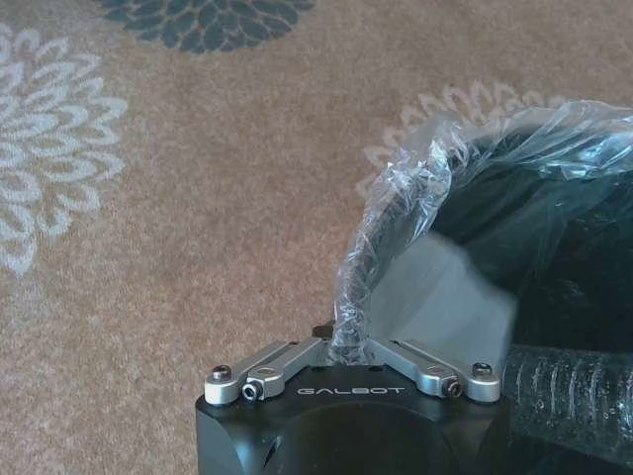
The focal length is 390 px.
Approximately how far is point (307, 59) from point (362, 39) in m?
0.103

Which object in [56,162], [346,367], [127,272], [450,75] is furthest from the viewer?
[450,75]

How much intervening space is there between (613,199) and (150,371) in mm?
409

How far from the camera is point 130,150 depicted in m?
0.498

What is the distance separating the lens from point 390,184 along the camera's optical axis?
0.180m

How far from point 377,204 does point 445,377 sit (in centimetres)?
8.1

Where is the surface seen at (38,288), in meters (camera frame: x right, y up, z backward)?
(-0.303, -0.050, -0.418)

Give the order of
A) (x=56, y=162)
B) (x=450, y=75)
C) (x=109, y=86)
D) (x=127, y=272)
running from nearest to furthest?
(x=127, y=272) < (x=56, y=162) < (x=109, y=86) < (x=450, y=75)

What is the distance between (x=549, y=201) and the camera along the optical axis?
0.210 meters

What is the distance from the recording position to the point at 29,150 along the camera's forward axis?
19.09 inches

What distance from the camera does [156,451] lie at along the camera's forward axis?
0.368 metres

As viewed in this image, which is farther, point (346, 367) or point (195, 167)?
point (195, 167)

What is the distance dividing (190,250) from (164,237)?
0.115 ft

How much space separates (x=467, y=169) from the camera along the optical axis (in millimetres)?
183

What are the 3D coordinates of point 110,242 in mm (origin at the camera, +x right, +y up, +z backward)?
(-239, 0, -447)

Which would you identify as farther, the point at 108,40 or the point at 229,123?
the point at 108,40

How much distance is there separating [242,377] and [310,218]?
0.355 meters

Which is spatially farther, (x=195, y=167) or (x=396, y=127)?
(x=396, y=127)

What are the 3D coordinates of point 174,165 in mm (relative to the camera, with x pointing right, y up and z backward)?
(-183, 98, -495)

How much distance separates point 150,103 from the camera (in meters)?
0.532

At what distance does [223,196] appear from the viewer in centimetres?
48.4

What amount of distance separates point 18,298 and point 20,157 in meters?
0.185

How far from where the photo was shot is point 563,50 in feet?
2.132
